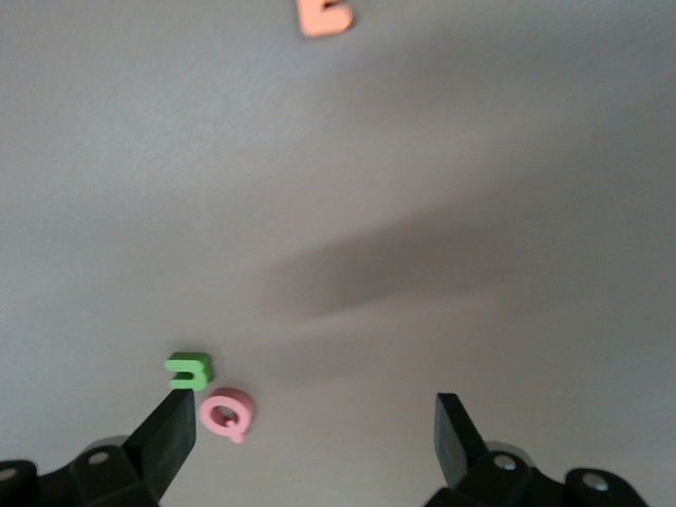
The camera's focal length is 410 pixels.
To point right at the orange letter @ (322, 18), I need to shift 0.3 cm to the right and 16.1 cm up.
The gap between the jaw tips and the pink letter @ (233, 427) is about 12.6 cm.
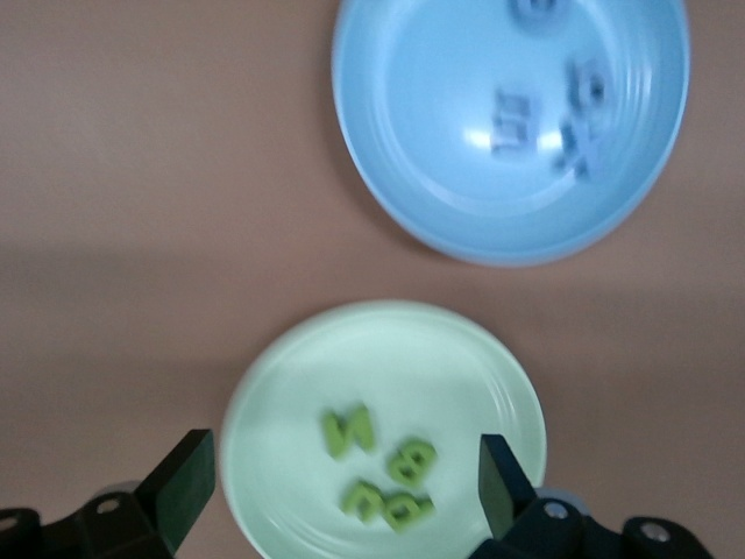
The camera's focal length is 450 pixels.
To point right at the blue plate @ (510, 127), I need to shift 8.9 cm to the right and 14.5 cm up.
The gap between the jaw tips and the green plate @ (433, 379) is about 13.2 cm.
